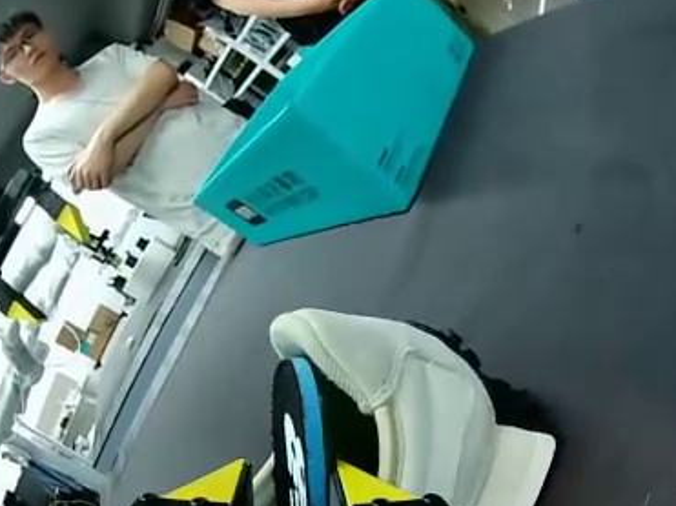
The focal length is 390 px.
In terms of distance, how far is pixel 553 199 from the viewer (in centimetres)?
21.9

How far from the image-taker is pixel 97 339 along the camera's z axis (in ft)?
11.866

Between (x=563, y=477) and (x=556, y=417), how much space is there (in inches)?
1.13

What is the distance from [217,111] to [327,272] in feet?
2.545

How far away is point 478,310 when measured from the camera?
8.60 inches

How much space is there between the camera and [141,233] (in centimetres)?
357.7

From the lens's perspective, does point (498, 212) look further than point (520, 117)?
No

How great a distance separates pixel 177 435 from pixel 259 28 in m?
3.828

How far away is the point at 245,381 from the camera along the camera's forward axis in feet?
1.293

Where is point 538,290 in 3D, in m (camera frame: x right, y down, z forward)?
(0.112, 0.016, 0.192)

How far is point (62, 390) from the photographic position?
335.7 centimetres

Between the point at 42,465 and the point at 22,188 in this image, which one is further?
the point at 42,465

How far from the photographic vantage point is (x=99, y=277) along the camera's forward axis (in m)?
3.715

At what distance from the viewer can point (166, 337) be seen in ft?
3.385

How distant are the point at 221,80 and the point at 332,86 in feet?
16.037

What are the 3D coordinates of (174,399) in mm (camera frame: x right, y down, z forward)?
(-272, 239, 561)

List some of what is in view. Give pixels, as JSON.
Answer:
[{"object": "insole", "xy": [299, 454]}]

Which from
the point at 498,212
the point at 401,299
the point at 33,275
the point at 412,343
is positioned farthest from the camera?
the point at 33,275
